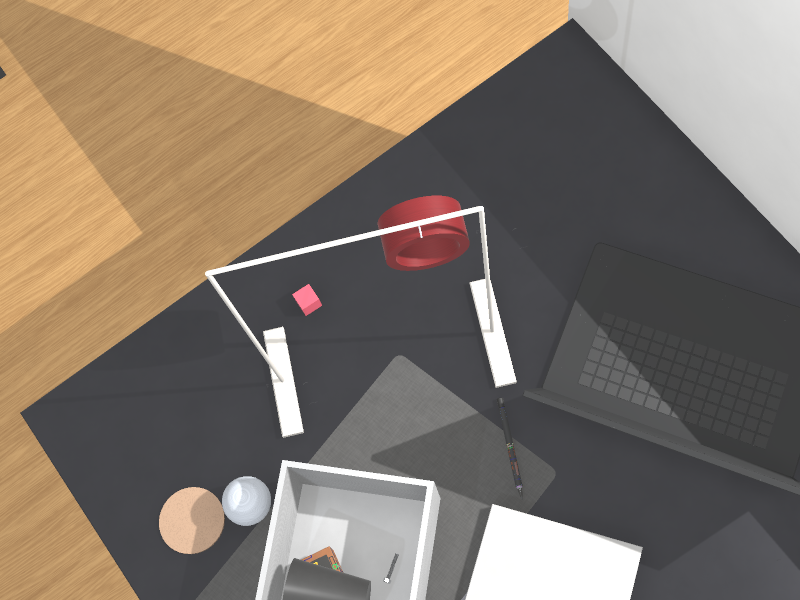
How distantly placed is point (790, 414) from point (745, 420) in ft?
0.199

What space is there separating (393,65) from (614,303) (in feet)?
3.792

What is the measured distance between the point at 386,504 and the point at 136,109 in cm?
139.8

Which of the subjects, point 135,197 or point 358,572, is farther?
point 135,197

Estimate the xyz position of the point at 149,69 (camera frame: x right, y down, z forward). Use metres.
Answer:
(-0.567, -0.522, 2.768)

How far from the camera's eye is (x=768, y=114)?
1.562 m

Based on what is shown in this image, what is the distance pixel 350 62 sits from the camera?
2722 millimetres

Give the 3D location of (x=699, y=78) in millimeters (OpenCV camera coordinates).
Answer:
(408, -301, 1664)

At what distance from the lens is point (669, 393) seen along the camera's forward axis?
5.502 ft

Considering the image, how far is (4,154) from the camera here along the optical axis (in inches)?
107.57

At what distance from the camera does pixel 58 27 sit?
2831mm

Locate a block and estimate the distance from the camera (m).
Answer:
(307,299), 1.760 m

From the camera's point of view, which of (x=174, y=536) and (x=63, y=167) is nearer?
(x=174, y=536)

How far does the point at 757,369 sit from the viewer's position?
1.676 m

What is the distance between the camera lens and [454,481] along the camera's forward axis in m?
1.679

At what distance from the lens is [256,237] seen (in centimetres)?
260.2

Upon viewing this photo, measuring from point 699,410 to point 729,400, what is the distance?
4.3cm

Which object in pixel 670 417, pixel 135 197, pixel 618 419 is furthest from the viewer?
pixel 135 197
